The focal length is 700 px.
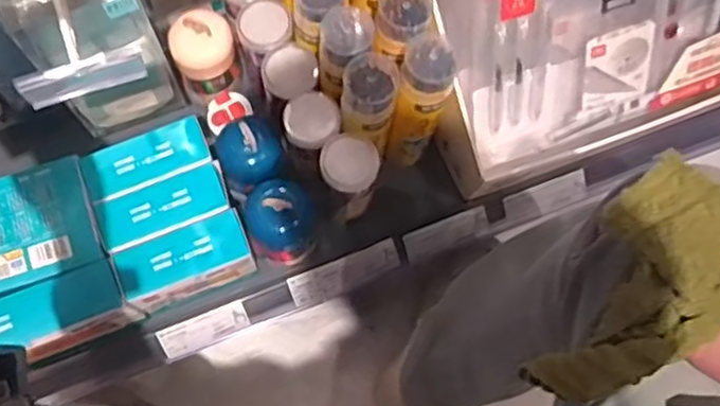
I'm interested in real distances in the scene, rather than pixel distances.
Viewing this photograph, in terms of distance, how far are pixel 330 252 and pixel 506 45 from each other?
0.27 metres

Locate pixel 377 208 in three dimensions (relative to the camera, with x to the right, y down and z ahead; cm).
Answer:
(1.4, 0.6, 75.7)

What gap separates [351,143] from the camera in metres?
0.65

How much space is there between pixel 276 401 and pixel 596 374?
49.6cm

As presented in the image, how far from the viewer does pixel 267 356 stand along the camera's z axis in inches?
34.69

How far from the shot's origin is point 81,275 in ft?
2.03

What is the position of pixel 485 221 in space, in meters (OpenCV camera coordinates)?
(0.130, 0.020, 0.782)

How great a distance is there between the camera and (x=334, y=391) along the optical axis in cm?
88.8

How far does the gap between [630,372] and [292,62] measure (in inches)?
15.38

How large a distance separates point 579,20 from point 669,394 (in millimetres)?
360

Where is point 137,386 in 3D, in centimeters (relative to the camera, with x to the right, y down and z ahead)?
(-28.0, 22.8, 84.5)

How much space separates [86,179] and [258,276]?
0.659 feet

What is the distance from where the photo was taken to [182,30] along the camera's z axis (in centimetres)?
68.0

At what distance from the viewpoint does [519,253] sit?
0.73m

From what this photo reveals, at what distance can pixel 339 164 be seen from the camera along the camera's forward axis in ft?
2.10

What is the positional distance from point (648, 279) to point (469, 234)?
35.3cm

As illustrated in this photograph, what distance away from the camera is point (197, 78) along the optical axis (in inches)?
28.24

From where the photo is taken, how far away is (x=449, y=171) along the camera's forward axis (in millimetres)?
777
